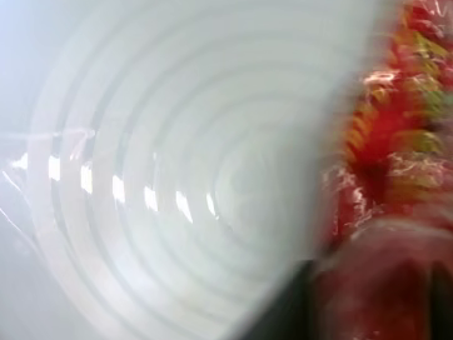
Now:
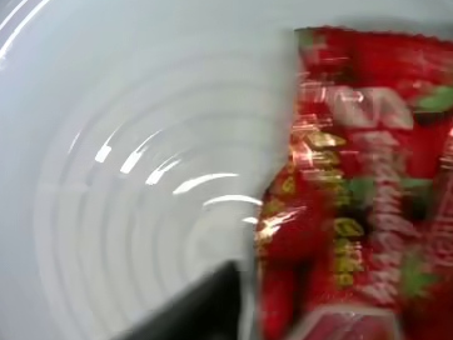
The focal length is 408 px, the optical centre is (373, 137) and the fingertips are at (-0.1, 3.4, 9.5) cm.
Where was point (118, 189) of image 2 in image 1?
[131, 127]
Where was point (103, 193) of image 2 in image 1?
[113, 133]
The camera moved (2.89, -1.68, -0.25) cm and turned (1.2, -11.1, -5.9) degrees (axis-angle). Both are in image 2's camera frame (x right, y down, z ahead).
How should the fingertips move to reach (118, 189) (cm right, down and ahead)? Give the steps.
Same point in image 1: (131, 127)
Lens distortion: small
Corrected for the turn = (131, 127) rotated by (-1.2, 11.1, 5.9) degrees = (230, 117)
Shift in x = 230 − 118 = 112 px
Pixels from centre = 230 − 373 = -143 px
Depth = (focal length × move right − pixels from centre × move ahead) / shift = (408 × 2.89 − (-143) × (-0.25)) / 112 = (1179.12 − 35.75) / 112 = 1143.37 / 112 = 10.2 cm
Right of the camera = (x − centre x) × depth / focal length = (118 − 373) × 10.2 / 408 = -6.4 cm
Down from the camera = (y − centre y) × depth / focal length = (189 − 137) × 10.2 / 408 = 1.3 cm
Offset = (right, down, depth) − fingertips = (-6.4, 1.3, 10.2) − (-0.1, 3.4, 9.5) = (-6.3, -2.1, 0.7) cm
Would closing now pinch that exact spot? no
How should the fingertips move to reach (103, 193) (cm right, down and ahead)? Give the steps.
Same point in image 1: (113, 133)
Lens distortion: small
Corrected for the turn = (113, 133) rotated by (-1.2, 11.1, 5.9) degrees = (214, 121)
Shift in x = 214 − 103 = 111 px
Pixels from centre = 214 − 373 = -159 px
Depth = (focal length × move right − pixels from centre × move ahead) / shift = (408 × 2.89 − (-159) × (-0.25)) / 111 = (1179.12 − 39.75) / 111 = 1139.37 / 111 = 10.3 cm
Right of the camera = (x − centre x) × depth / focal length = (103 − 373) × 10.3 / 408 = -6.8 cm
Down from the camera = (y − centre y) × depth / focal length = (193 − 137) × 10.3 / 408 = 1.4 cm
Offset = (right, down, depth) − fingertips = (-6.8, 1.4, 10.3) − (-0.1, 3.4, 9.5) = (-6.7, -2.0, 0.8) cm
Would closing now pinch that exact spot? no
